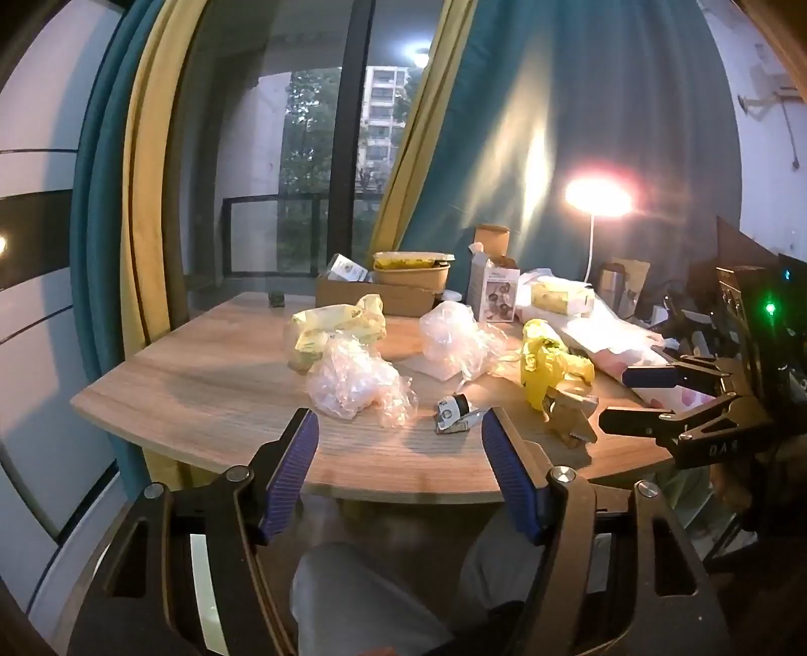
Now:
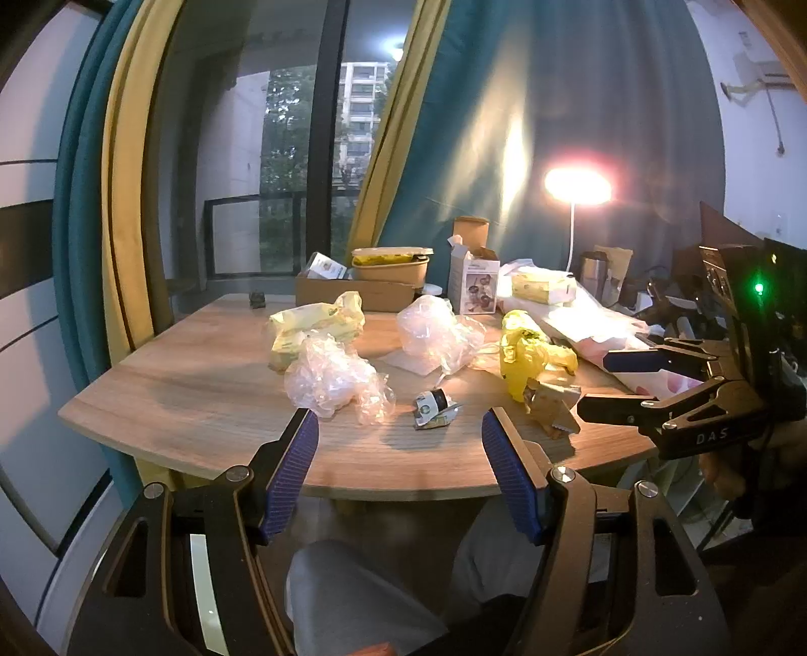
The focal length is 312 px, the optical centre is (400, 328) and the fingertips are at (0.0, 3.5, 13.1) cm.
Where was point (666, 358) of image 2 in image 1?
[681, 375]
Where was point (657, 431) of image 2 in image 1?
[673, 442]
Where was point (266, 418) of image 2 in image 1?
[285, 417]
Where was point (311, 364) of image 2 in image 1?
[336, 364]
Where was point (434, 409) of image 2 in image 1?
[455, 414]
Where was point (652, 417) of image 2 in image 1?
[668, 429]
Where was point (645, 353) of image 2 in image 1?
[662, 370]
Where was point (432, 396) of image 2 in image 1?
[454, 401]
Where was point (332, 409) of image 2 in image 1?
[353, 411]
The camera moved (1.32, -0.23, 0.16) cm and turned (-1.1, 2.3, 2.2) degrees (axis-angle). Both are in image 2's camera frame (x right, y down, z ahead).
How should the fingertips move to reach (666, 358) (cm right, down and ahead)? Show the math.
Same point in image 1: (681, 375)
Lens distortion: too large to triangulate
Depth by eye: about 17.2 cm
Right of the camera: about 20.2 cm
Down from the camera: about 2.2 cm
From the fingertips = (right, down, depth) - fingertips = (20.2, 2.2, 17.2) - (0.0, 3.5, 13.1) = (20.2, -1.3, 4.1) cm
If I closed now, would that point be between the fingertips? no
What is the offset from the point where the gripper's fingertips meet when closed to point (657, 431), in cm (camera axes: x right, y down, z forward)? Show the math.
Same point in image 1: (673, 442)
Lens distortion: too large to triangulate
Depth by eye: about 11.2 cm
Right of the camera: about 13.1 cm
Down from the camera: about 5.2 cm
From the fingertips = (right, down, depth) - fingertips = (13.1, 5.2, 11.2) - (0.0, 3.5, 13.1) = (13.1, 1.7, -1.9) cm
If I closed now, would that point be between the fingertips? no
